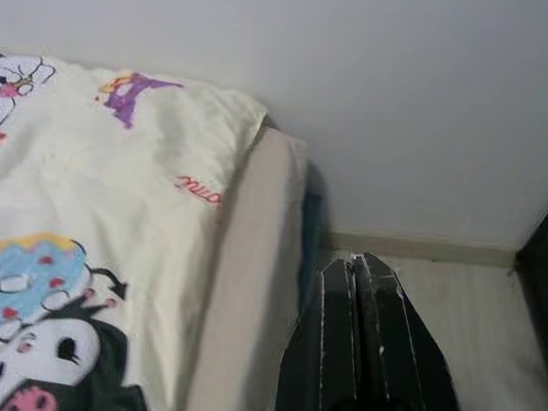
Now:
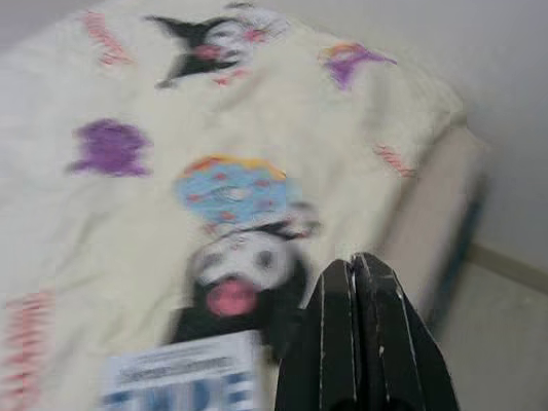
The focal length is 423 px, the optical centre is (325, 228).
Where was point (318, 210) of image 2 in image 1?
[122, 270]
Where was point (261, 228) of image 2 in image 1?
[55, 314]
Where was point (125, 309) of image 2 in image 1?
out of view
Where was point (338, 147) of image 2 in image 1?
[134, 192]
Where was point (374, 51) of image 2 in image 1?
[156, 77]
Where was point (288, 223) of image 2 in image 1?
[87, 297]
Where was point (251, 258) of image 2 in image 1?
[48, 353]
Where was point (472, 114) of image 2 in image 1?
[281, 114]
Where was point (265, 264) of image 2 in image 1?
[67, 355]
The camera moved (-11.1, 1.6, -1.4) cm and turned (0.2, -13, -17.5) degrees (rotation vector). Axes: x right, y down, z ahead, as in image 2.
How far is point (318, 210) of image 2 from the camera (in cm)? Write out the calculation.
In image 1: (122, 270)
Lens distortion: small
Corrected for the turn = (122, 270) rotated by (-0.2, 13, 17.5) degrees = (226, 224)
Shift in x = 226 - 318 = -92 px
Pixels from centre = 226 - 325 = -99 px
Depth = (focal length * move right - pixels from centre * move ahead) / shift = (423 * (-11.1) - (-99) * (-1.4)) / (-92) = (-4695.3 - 138.6) / (-92) = -4833.9 / (-92) = 52.5 cm
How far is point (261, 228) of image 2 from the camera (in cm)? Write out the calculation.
In image 1: (55, 314)
Lens distortion: small
Corrected for the turn = (55, 314) rotated by (-0.2, 13, 17.5) degrees = (162, 244)
Shift in x = 162 - 261 = -99 px
Pixels from centre = 162 - 325 = -163 px
Depth = (focal length * move right - pixels from centre * move ahead) / shift = (423 * (-11.1) - (-163) * (-1.4)) / (-99) = (-4695.3 - 228.2) / (-99) = -4923.5 / (-99) = 49.7 cm
